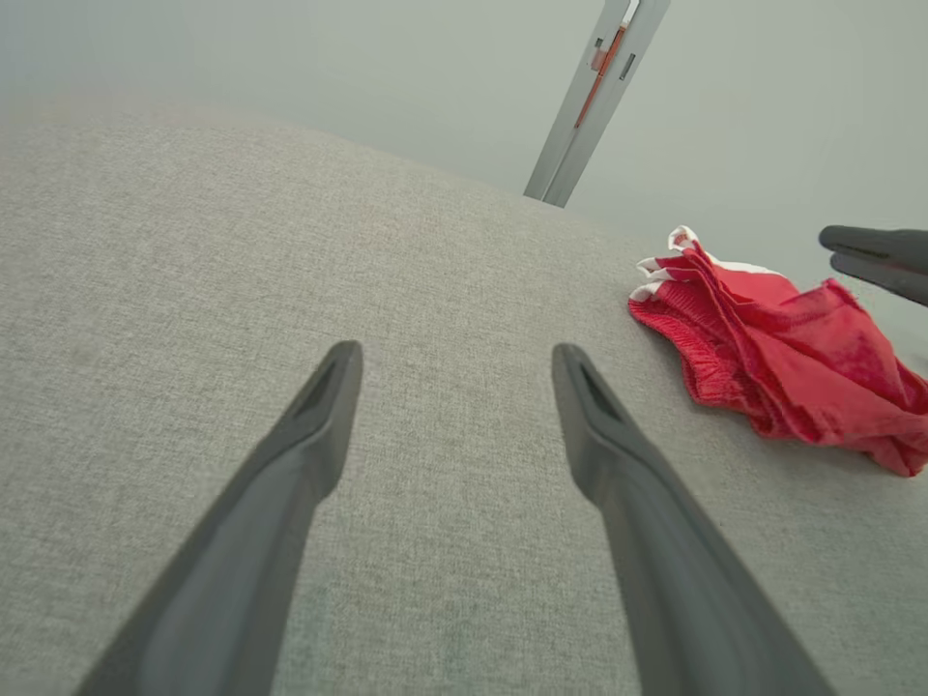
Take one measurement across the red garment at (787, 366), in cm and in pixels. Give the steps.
Actual size ~ 8.9 cm
Edges: (763, 435), (815, 289)
Apparent size = sqrt((815 - 763)**2 + (435 - 289)**2) = 155 px
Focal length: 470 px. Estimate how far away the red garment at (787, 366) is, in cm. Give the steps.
Distance from the camera = focal length * actual size / apparent size = 470 * 8.9 / 155 = 27.0 cm
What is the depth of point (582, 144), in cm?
72.8
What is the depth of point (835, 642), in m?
0.194
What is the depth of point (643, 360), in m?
0.287
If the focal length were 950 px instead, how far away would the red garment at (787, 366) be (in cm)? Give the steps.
Distance from the camera = focal length * actual size / apparent size = 950 * 8.9 / 155 = 54.5 cm
